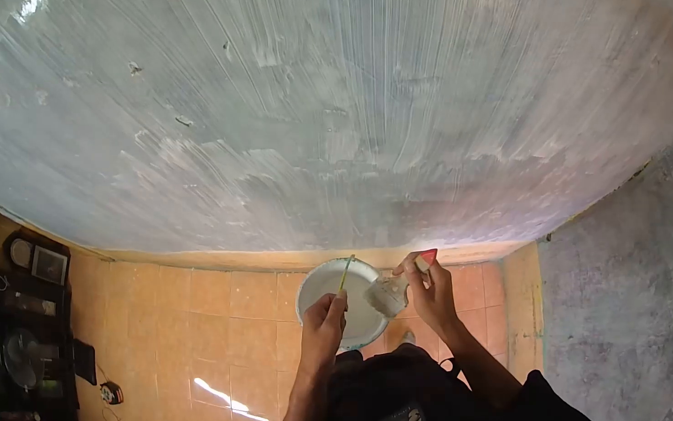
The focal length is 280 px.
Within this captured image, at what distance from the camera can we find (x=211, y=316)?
145.8cm

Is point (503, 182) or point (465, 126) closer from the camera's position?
point (465, 126)

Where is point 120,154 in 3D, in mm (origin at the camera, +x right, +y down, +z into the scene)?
(-446, -111, 446)

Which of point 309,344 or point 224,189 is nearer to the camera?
point 309,344

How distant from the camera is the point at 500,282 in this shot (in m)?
1.422

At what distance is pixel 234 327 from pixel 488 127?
154.8 centimetres

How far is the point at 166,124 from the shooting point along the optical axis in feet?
1.245

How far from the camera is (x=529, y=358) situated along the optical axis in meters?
1.072

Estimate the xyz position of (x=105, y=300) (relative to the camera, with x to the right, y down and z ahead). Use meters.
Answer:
(-1.750, 0.702, 1.509)

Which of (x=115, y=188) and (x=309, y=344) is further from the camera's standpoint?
(x=115, y=188)

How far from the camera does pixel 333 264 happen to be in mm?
556

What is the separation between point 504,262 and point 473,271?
0.200m

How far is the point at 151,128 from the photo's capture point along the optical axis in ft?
1.255

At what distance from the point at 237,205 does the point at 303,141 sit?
0.329 metres

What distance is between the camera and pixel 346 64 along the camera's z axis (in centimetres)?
30.1

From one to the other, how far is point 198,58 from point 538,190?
2.663 feet

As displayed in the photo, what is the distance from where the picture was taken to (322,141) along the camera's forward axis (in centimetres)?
45.1

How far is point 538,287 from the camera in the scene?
3.529 ft

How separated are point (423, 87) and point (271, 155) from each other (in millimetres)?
287

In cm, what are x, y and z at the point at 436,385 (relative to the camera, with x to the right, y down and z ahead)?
(20.6, 36.1, 47.0)

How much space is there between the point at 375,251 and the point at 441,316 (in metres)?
0.740
